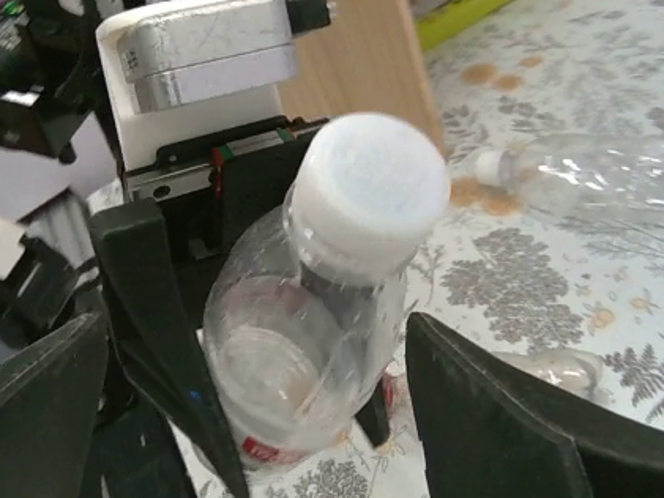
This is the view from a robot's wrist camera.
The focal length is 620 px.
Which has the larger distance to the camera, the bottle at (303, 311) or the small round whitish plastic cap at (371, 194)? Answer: The bottle
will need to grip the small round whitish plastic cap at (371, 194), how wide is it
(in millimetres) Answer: Approximately 31 millimetres
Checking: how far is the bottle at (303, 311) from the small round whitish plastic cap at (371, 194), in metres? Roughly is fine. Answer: Approximately 0.05 metres
